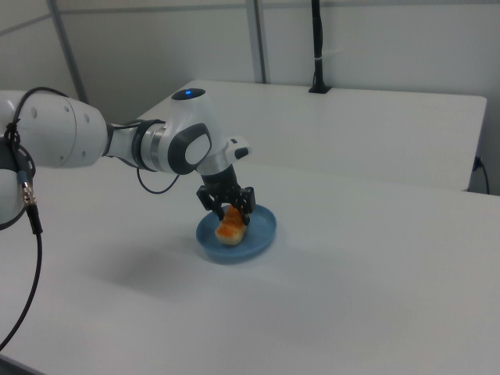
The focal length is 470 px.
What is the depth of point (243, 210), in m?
1.095
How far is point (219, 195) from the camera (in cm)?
108.6
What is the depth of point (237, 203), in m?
1.088
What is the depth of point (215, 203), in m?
1.105
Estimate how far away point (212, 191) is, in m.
1.049
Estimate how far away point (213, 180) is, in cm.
102.9
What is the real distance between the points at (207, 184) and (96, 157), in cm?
34.2
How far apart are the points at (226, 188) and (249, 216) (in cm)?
11.3
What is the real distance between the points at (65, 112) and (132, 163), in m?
0.287
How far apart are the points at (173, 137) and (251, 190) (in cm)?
25.4
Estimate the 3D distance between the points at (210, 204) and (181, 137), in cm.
28.7
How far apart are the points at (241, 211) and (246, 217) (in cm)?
2.6
